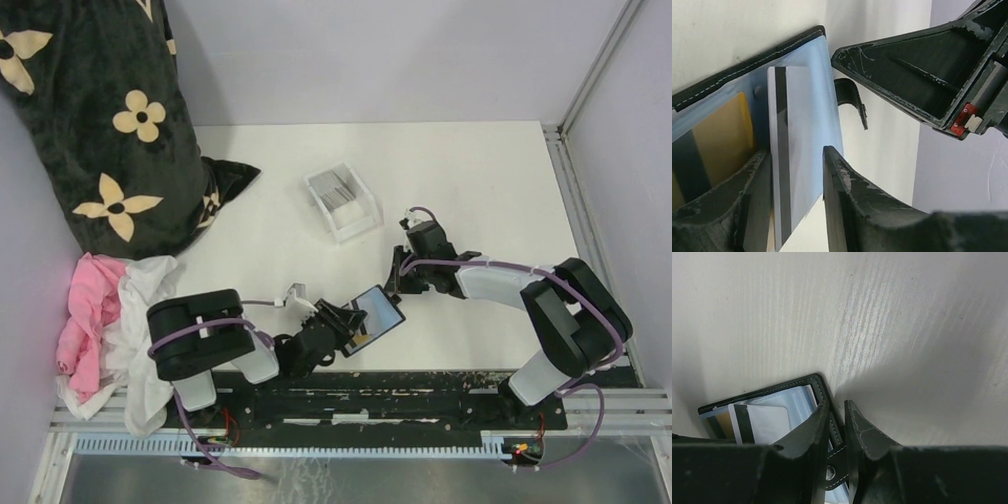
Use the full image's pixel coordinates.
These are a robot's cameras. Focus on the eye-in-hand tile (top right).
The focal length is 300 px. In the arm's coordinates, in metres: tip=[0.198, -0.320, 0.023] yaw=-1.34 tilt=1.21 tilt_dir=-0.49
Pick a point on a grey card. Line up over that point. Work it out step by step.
Grey card: pixel (797, 149)
Spot straight below the gripper: (785, 151)
Gap right in the picture ≈ 0.014 m
Gap up in the picture ≈ -0.001 m
Picture right, in the arm's axes = (cos(yaw), sin(yaw)) = (cos(-1.34), sin(-1.34)) = (0.229, -0.973)
Picture up, in the arm's axes = (-sin(yaw), cos(yaw)) = (0.973, 0.229)
Move = gap right × picture right + gap up × picture up = 0.014 × (0.229, -0.973) + (-0.001) × (0.973, 0.229) = (0.002, -0.014) m
New position = tip + move = (0.198, -0.320) + (0.002, -0.014) = (0.200, -0.334) m
Distance to move = √(0.002² + (-0.014)²) = 0.014 m
Lined up to begin with (within 0.02 m)? 0.014 < 0.02, so yes
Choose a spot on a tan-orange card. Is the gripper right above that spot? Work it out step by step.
Tan-orange card: pixel (716, 146)
Spot straight below the gripper: (785, 151)
Gap right in the picture ≈ -0.044 m
Gap up in the picture ≈ 0.011 m
Picture right, in the arm's axes = (cos(yaw), sin(yaw)) = (cos(-1.34), sin(-1.34)) = (0.229, -0.973)
Picture up, in the arm's axes = (-sin(yaw), cos(yaw)) = (0.973, 0.229)
Move = gap right × picture right + gap up × picture up = -0.044 × (0.229, -0.973) + 0.011 × (0.973, 0.229) = (0.001, 0.045) m
New position = tip + move = (0.198, -0.320) + (0.001, 0.045) = (0.199, -0.275) m
Distance to move = √(0.001² + 0.045²) = 0.045 m
Lined up (within 0.02 m)? 0.045 ≥ 0.02, so no
